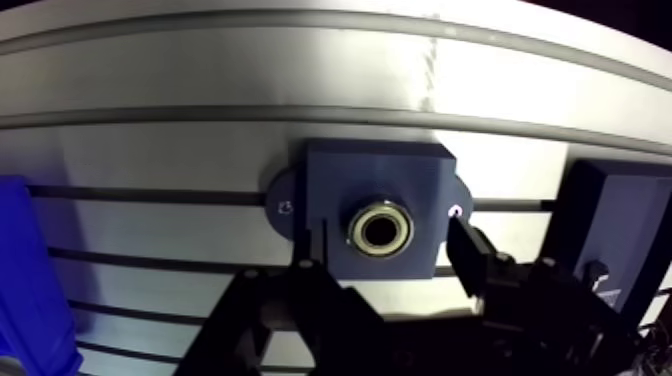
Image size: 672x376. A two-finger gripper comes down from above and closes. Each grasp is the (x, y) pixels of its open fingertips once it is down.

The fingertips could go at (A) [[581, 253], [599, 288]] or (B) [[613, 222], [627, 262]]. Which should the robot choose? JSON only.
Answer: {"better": "A", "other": "misses"}

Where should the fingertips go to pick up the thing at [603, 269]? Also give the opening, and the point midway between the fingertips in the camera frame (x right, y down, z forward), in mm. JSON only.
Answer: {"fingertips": [[573, 268], [610, 269]], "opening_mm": 44, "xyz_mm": [209, 59, 237]}

